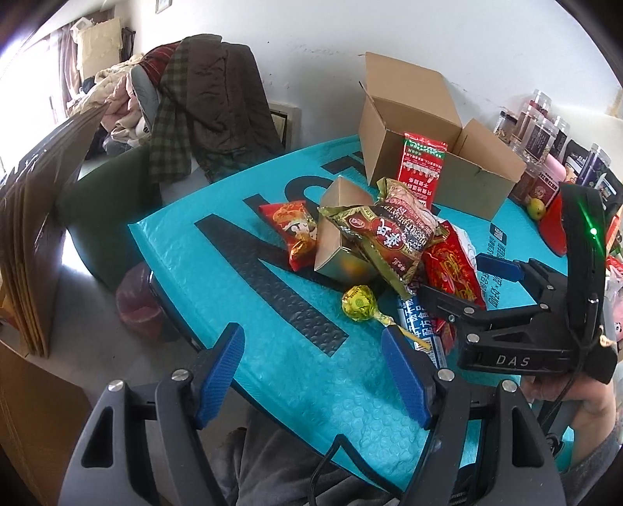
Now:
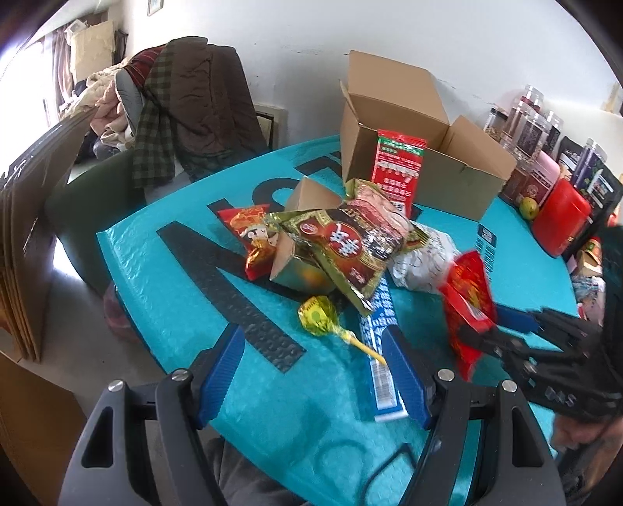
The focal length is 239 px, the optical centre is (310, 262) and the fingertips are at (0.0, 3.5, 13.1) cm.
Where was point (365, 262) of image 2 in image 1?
[405, 253]
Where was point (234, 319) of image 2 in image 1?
[281, 307]
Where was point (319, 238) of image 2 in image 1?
[366, 231]
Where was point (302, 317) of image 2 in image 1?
[346, 304]
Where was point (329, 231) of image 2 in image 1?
[375, 225]
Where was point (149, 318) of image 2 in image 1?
[194, 309]
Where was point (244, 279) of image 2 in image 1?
[286, 270]
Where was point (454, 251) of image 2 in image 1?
[471, 247]
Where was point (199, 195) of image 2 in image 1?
[233, 190]
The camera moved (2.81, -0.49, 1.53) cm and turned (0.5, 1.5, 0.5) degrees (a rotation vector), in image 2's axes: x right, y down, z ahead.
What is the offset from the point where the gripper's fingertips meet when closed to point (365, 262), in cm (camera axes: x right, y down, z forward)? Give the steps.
Match in image 1: (405, 253)
Lens distortion: too large to triangulate
Depth ≈ 14.0 cm
Right of the camera = (x - centre x) × depth / focal length = (365 - 310) × 14.0 / 239 = 3.2 cm
Down from the camera = (y - centre y) × depth / focal length = (262 - 262) × 14.0 / 239 = 0.0 cm
Offset = (right, down, depth) - fingertips = (3.2, 0.0, 14.0) - (0.0, 3.5, 13.1) = (3.2, -3.5, 0.9) cm
Between the fingers? no
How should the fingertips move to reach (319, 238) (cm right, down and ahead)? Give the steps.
Match in image 1: (366, 231)
Lens distortion: small
With the camera's turn undone = (366, 231) rotated by (-0.5, -1.5, -0.5) degrees = (359, 233)
Shift in x = 359 - 319 = 40 px
Pixels from centre = 359 - 310 = 49 px
Depth = (focal length × move right - pixels from centre × move ahead) / shift = (239 × 2.81 - 49 × 1.53) / 40 = (671.59 - 74.97) / 40 = 596.62 / 40 = 14.9 cm
Right of the camera = (x - centre x) × depth / focal length = (319 - 310) × 14.9 / 239 = 0.6 cm
Down from the camera = (y - centre y) × depth / focal length = (238 - 262) × 14.9 / 239 = -1.5 cm
Offset = (right, down, depth) - fingertips = (0.6, -1.5, 14.9) - (0.0, 3.5, 13.1) = (0.6, -5.0, 1.8) cm
Between the fingers? no
